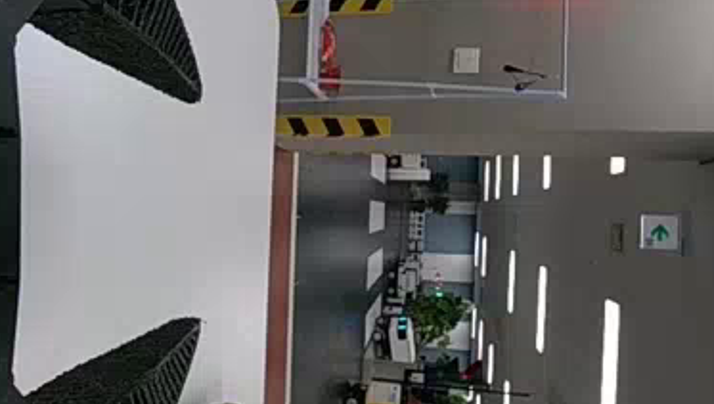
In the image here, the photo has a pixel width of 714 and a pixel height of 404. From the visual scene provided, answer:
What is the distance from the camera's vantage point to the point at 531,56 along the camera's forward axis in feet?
6.45

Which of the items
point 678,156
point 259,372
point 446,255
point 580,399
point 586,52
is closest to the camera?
point 259,372

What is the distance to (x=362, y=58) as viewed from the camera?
2.13m

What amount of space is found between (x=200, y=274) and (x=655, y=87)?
217.6 centimetres

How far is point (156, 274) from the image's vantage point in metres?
0.35

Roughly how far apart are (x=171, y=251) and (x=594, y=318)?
183.35 inches

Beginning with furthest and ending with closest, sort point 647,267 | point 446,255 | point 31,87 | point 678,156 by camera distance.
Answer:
point 446,255, point 647,267, point 678,156, point 31,87

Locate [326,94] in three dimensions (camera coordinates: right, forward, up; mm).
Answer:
(-149, 2060, 529)

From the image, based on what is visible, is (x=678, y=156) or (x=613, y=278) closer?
(x=678, y=156)

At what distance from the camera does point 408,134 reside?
2139mm

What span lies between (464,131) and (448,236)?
1006.9cm

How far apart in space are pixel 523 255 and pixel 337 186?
14.490ft

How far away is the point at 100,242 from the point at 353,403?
213.23 inches

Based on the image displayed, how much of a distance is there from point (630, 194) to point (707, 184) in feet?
3.30

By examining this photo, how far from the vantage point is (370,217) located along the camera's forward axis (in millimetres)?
6707

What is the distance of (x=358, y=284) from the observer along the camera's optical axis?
19.342 feet

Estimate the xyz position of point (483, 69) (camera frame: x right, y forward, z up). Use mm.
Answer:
(616, 2007, 643)

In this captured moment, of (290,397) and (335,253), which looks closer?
(290,397)

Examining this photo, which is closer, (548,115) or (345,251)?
(548,115)

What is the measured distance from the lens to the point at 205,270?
16.75 inches

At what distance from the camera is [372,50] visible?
211.9 cm

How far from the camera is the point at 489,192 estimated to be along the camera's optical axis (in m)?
10.43

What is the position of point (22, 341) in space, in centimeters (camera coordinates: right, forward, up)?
(-19.2, 23.9, -8.0)
